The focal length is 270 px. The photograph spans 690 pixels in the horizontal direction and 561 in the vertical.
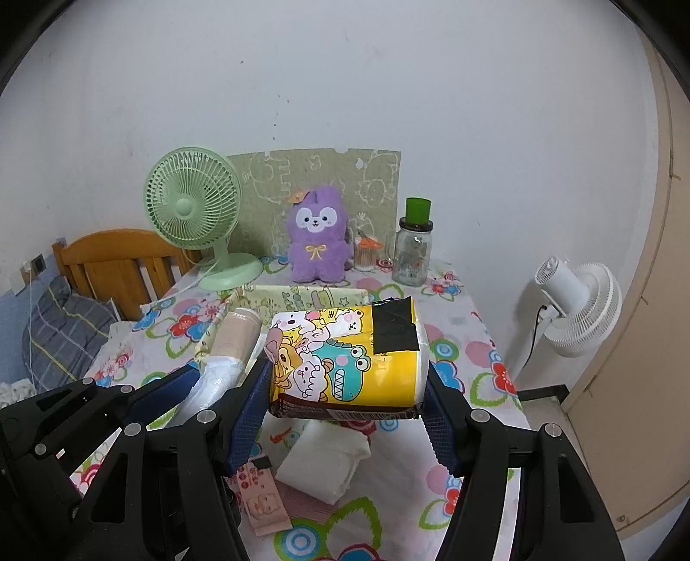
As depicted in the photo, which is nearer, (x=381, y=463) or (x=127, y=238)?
(x=381, y=463)

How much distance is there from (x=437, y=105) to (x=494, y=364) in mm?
569

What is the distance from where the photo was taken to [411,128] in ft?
1.697

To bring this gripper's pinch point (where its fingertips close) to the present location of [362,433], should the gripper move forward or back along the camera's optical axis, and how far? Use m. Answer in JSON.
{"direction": "forward", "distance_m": 0.140}

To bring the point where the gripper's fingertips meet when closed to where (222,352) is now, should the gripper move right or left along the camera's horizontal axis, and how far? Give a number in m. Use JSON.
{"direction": "left", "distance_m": 0.069}

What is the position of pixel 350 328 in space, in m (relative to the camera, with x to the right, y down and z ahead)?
(0.003, 0.014, 0.112)

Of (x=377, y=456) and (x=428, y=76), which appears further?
(x=428, y=76)

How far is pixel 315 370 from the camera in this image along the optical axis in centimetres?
10.1

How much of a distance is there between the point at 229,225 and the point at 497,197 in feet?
2.137

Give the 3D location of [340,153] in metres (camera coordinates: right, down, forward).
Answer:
(-0.006, -0.336, 0.565)

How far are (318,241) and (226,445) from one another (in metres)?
0.520

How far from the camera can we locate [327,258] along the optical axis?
563 millimetres

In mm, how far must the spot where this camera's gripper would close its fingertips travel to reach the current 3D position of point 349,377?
35

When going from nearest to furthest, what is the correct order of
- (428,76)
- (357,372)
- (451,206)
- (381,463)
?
(357,372) → (381,463) → (428,76) → (451,206)

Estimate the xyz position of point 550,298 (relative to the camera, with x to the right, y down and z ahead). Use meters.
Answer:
(0.553, 0.008, 0.550)

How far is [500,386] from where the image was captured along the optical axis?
13.16 inches

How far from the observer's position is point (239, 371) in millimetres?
132

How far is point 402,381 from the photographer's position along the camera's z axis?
3.51 inches

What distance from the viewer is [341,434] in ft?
0.866

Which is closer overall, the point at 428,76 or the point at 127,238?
the point at 428,76

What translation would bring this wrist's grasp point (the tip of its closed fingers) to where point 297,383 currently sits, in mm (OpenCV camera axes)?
(-19, -1, -27)

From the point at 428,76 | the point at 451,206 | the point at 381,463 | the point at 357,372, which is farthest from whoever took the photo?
the point at 451,206

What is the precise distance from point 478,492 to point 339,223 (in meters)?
0.570

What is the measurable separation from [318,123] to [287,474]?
2.163 feet

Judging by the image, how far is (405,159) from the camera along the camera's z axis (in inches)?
22.03

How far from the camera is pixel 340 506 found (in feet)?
0.689

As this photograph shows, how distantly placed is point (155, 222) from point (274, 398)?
529 millimetres
